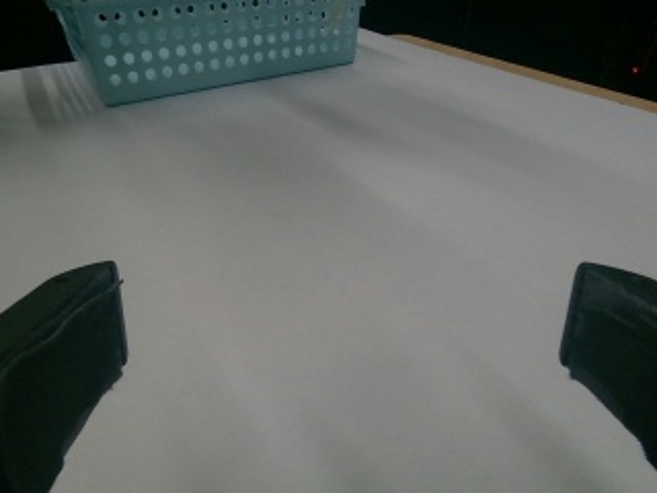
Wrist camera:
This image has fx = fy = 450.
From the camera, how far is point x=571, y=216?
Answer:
~25 centimeters
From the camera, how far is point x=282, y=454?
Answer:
~14 centimeters
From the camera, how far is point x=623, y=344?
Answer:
~7 centimeters
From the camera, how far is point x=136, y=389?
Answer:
~15 centimeters
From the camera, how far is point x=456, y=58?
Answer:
~53 centimeters
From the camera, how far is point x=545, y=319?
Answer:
~19 centimeters
